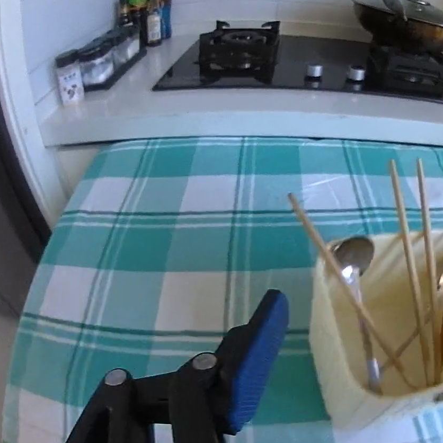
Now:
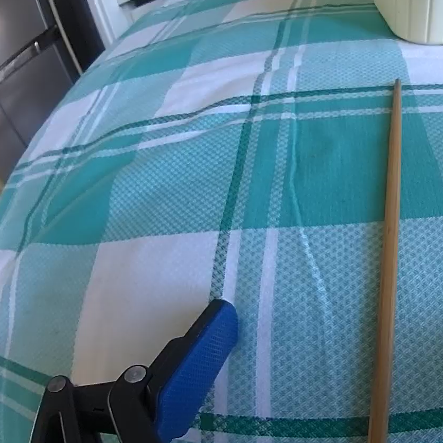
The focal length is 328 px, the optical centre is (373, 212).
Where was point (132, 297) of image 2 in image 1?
out of view
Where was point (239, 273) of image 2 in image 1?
out of view
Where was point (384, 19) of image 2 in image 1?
[318, 385]
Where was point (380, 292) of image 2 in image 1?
out of view
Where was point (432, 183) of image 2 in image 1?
out of view
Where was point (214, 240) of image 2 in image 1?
out of view
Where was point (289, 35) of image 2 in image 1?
hidden
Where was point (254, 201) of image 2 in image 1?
out of view
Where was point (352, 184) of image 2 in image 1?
out of view
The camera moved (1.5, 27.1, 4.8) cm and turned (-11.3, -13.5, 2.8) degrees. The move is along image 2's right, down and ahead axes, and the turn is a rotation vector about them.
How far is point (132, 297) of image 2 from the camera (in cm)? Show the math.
Same point in image 1: out of view, so can't triangulate
Estimated depth ≈ 11.0 cm
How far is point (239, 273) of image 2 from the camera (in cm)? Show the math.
Same point in image 1: out of view, so can't triangulate
Estimated depth ≈ 11.9 cm
